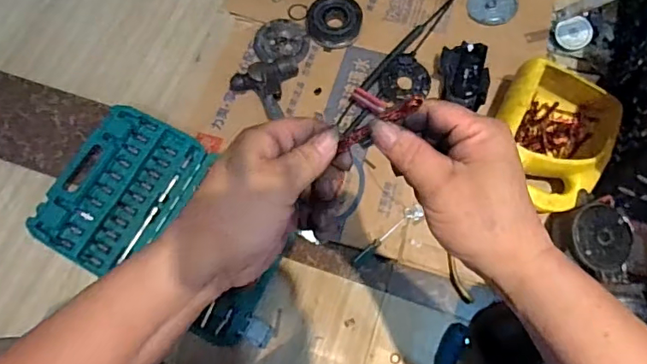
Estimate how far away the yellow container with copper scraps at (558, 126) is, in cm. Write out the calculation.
Endpoints: (603, 89), (538, 212)
Actual span: about 22.5 cm
Span in pixels = sqrt((603 - 538)^2 + (212 - 89)^2) = 139 px
Focal length: about 500 px
Distance from the camera = focal length * actual span / span in pixels = 500 * 22.5 / 139 = 80.9 cm
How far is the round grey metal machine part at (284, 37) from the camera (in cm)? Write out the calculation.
Endpoints: (252, 42), (309, 42)
Actual span: about 10.8 cm
Span in pixels = 309 - 252 = 57 px
Distance from the camera = focal length * actual span / span in pixels = 500 * 10.8 / 57 = 94.7 cm
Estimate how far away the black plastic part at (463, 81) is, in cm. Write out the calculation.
Endpoints: (464, 41), (465, 107)
Actual span: about 11.6 cm
Span in pixels = sqrt((465 - 464)^2 + (107 - 41)^2) = 66 px
Distance from the camera = focal length * actual span / span in pixels = 500 * 11.6 / 66 = 87.9 cm
